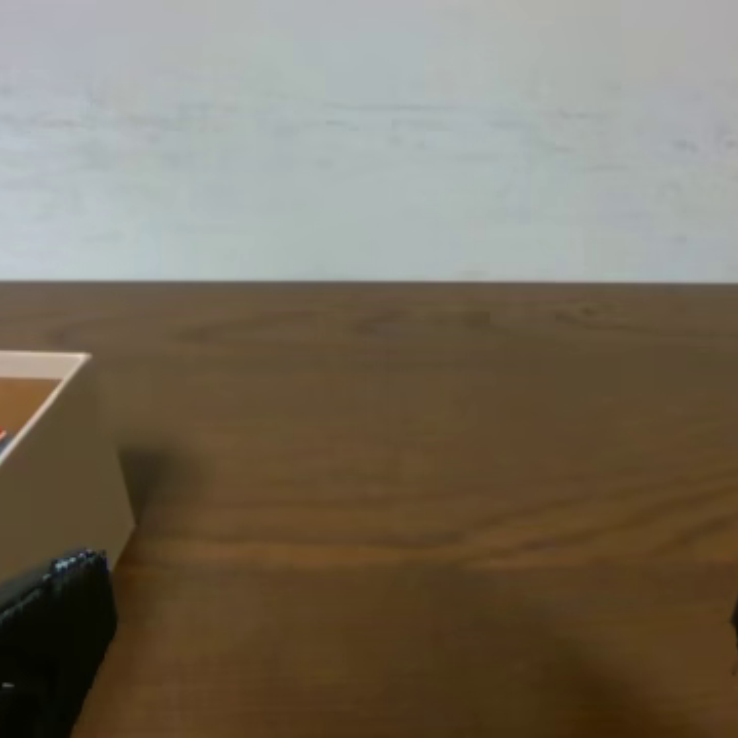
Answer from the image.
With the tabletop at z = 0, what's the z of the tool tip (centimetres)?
The drop is 17.2 centimetres.
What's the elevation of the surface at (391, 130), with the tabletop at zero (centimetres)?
It's 13.5 centimetres up.
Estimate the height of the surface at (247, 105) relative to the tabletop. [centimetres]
It's 15.3 centimetres up.
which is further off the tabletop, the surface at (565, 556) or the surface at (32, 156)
The surface at (32, 156) is higher.
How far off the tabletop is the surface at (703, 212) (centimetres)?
Its height is 7.1 centimetres.
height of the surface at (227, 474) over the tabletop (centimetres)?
It's 0.0 centimetres up.
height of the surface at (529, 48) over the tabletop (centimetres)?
It's 19.9 centimetres up.
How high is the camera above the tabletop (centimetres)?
It's 25.1 centimetres up.
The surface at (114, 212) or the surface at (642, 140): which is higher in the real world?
The surface at (642, 140) is higher.
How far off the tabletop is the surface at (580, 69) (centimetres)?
Its height is 18.5 centimetres.
